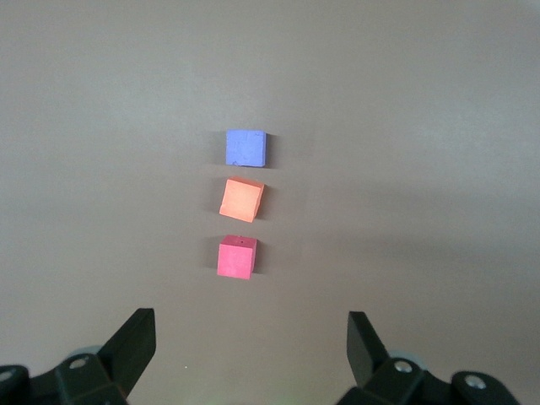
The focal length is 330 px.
<question>The purple-blue cube at (x=245, y=147) is on the left or the right of the end effector? Return JSON.</question>
<answer>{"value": "left"}</answer>
<question>The orange block at (x=242, y=200) is on the left or the right of the end effector? Return JSON.</question>
<answer>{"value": "left"}</answer>
<question>The pinkish-red cube at (x=237, y=257) is on the left or the right of the end effector? Return JSON.</question>
<answer>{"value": "left"}</answer>
<question>tcp to the pinkish-red cube at (x=237, y=257) along the approach axis, how far
(in inches) Return JSON.</question>
<answer>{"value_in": 16}</answer>
<question>Give the up/down error between the gripper's forward axis and the purple-blue cube at (x=245, y=147), measured in the wrist camera view. (in inches) Return JSON. Count down as positive.</question>
<answer>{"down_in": -5}</answer>
<question>Is the orange block at (x=242, y=200) beyond where the jaws end up after a 10 inches advance along their pointing direction? Return JSON.</question>
<answer>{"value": true}</answer>
